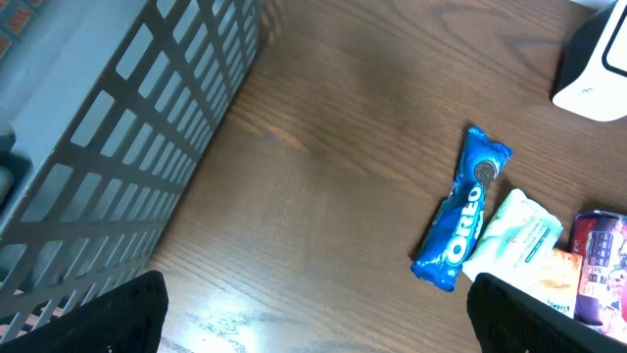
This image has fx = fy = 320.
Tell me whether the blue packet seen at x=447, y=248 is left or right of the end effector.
Right
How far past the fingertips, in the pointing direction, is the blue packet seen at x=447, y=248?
203 mm
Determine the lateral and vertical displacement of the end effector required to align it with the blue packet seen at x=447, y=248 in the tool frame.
Right: 142 mm; down: 148 mm
